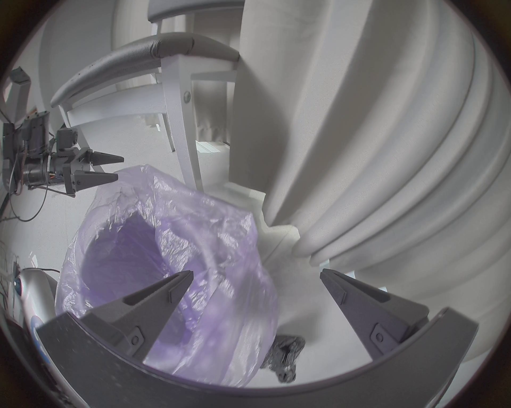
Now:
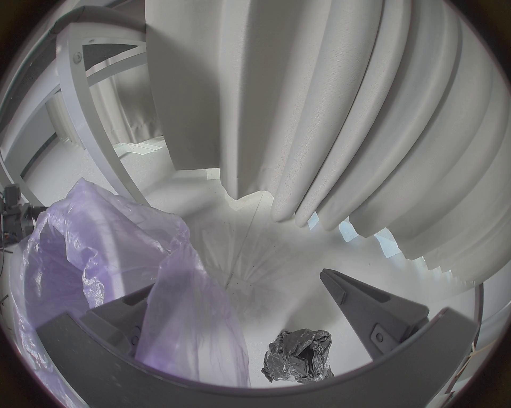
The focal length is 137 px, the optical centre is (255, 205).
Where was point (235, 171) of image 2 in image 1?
[279, 208]
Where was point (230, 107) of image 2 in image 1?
[293, 170]
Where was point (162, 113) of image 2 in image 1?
[234, 139]
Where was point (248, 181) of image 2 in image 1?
[285, 216]
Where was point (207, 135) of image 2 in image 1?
[264, 168]
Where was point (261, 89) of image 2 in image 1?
[319, 164]
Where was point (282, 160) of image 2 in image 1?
[316, 213]
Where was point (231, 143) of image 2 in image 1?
[284, 191]
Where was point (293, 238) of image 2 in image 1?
[304, 269]
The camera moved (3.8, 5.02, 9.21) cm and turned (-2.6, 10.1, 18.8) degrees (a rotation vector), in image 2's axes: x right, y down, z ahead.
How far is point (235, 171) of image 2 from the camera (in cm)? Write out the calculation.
Match in image 1: (279, 208)
Lens distortion: small
With the camera's turn undone = (279, 208) rotated by (2.6, -10.1, -18.8) degrees = (254, 198)
Shift in y = 198 - 171 = 27 px
Pixels from centre = 198 - 205 = -7 px
Depth = (focal length * move down - pixels from centre * move ahead) / shift = (137 * 5.02 - (-7) * 9.21) / 27 = (687.74 - (-64.47)) / 27 = 752.21 / 27 = 27.9 cm
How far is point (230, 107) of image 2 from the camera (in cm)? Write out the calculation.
Match in image 1: (293, 170)
Lens distortion: too large to triangulate
Depth by eye ≈ 17.5 cm
